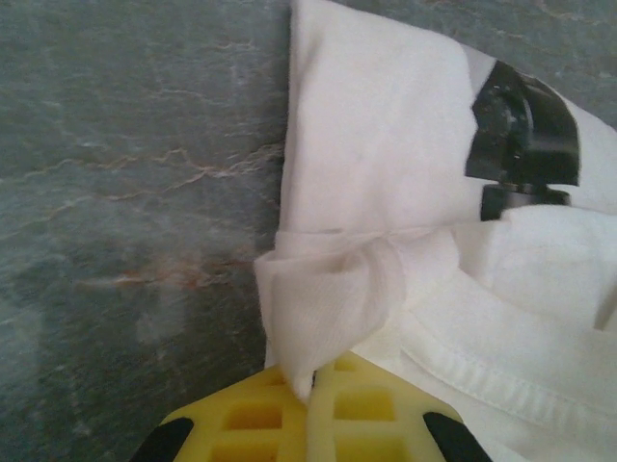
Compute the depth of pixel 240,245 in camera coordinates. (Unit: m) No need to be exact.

Maybe 0.12 meters.

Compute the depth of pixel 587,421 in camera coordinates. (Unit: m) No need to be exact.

Maybe 0.13 meters.

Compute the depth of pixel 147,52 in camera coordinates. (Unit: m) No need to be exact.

Maybe 0.11 meters.

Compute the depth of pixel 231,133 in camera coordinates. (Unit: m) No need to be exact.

Maybe 0.12 meters.

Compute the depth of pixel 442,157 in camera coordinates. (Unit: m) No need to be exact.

Maybe 0.13 meters.

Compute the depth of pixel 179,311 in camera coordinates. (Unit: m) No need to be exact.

Maybe 0.11 meters.

